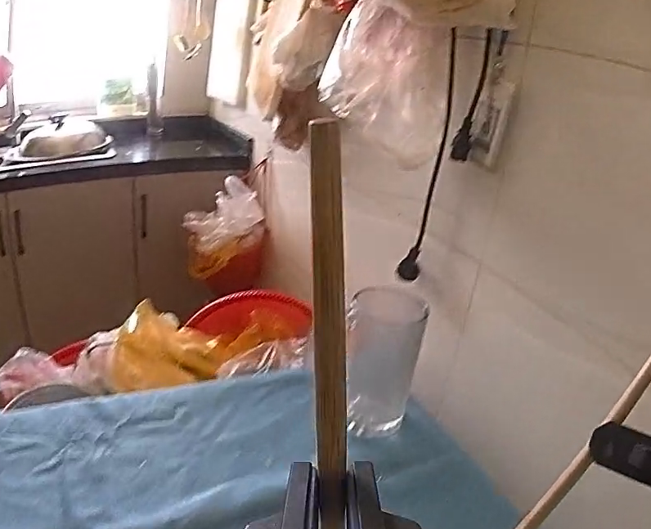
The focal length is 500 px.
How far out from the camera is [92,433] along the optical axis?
0.478m

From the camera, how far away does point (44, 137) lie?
1.324 metres

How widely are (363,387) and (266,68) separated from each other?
79.0 centimetres

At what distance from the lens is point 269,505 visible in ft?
1.390

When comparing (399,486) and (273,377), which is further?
(273,377)

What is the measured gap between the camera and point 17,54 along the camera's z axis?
1.522m

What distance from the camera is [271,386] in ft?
1.971

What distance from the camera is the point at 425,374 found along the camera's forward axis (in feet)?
2.559

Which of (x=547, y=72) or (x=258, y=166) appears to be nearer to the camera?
(x=547, y=72)

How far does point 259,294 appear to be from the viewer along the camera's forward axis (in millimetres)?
1004

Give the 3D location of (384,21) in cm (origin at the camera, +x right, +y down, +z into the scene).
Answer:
(7.9, -34.1, 63.9)

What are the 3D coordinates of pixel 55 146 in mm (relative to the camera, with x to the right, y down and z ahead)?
(-803, -382, 1334)

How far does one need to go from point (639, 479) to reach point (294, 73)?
2.947 ft

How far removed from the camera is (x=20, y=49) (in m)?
1.518

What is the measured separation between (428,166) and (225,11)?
1141 mm

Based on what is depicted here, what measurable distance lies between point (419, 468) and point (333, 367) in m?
0.450

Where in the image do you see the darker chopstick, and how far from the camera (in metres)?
(329,326), 0.104 metres

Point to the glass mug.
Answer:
[383,363]

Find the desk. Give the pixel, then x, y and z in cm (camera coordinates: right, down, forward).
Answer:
(26, 506), at (-28.6, 21.5, 37.2)

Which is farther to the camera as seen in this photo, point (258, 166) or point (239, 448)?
point (258, 166)
